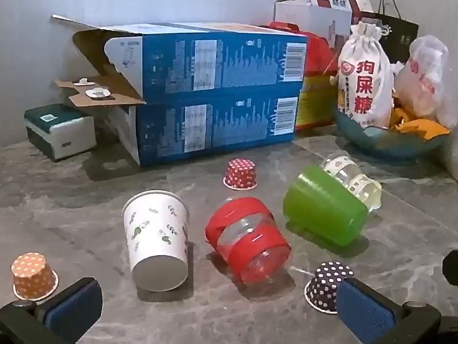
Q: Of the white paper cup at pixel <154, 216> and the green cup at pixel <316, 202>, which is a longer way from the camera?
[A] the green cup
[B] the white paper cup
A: A
